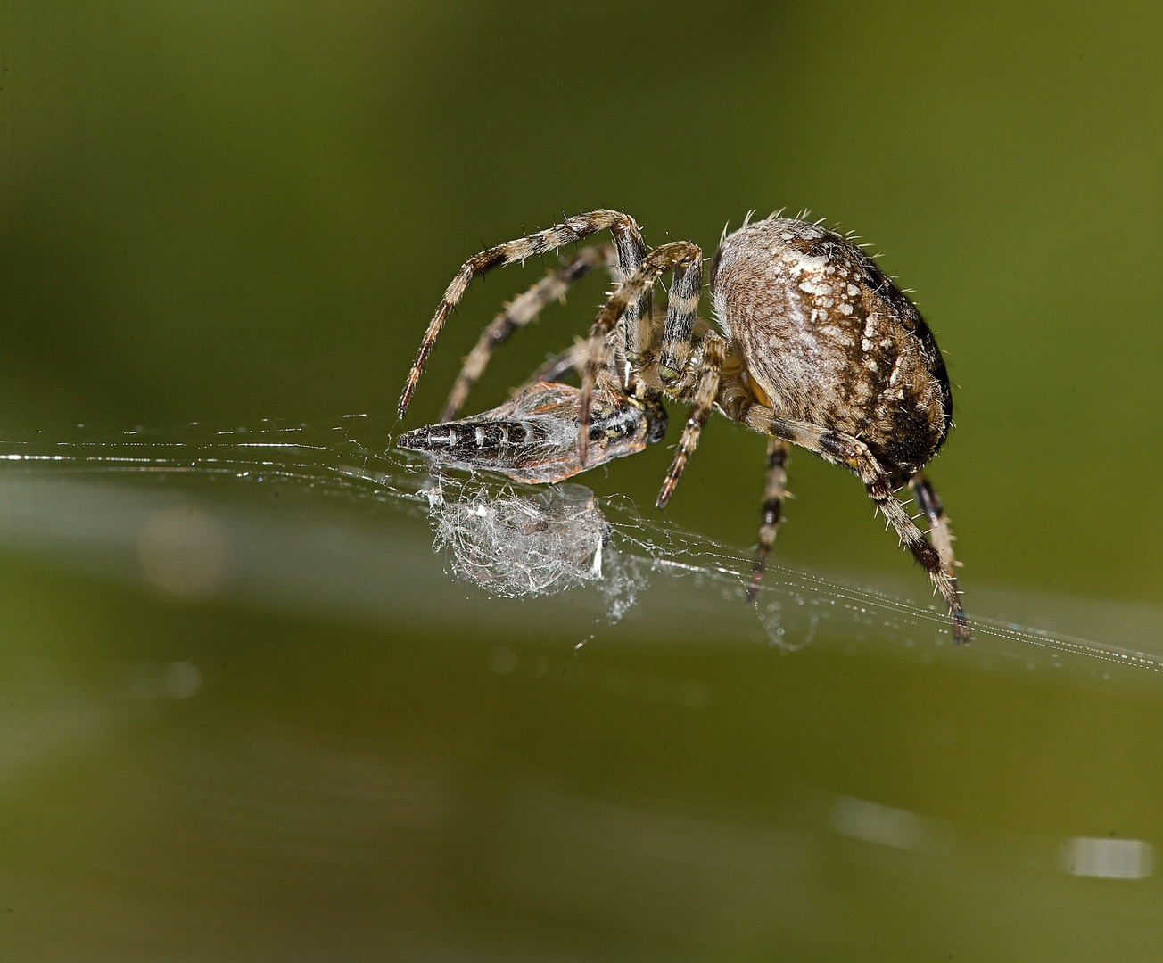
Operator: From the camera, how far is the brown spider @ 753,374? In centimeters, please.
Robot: 4.7 centimeters
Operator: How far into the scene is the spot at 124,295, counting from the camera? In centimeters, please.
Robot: 6.0 centimeters
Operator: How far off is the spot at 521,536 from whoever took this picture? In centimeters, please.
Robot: 4.1 centimeters
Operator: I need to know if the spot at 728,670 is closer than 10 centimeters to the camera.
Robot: yes
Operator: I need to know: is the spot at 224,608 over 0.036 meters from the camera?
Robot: yes
